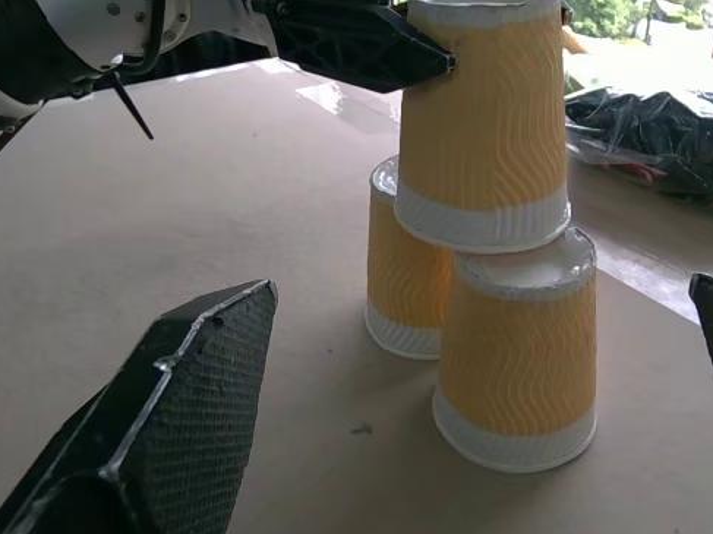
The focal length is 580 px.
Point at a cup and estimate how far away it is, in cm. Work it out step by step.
Position in the image: (516, 389)
Edge pixels: (514, 255), (514, 471)
Span in pixels = 471 - 255 = 216 px
Real span ≈ 8.7 cm
Distance = focal length · real span / span in pixels = 580 · 8.7 / 216 = 23.4 cm
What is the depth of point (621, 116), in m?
0.416
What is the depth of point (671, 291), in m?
0.320
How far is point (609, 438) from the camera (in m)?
0.239
